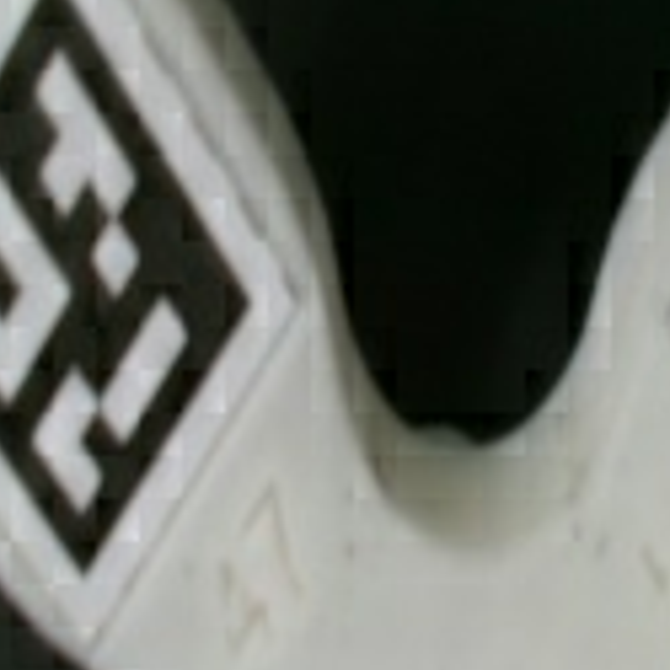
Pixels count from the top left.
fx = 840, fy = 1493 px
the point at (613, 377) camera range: 2.7 in
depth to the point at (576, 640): 2.8 in
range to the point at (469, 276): 4.2 in
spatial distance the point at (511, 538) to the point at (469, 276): 1.5 in
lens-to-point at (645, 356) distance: 2.6 in
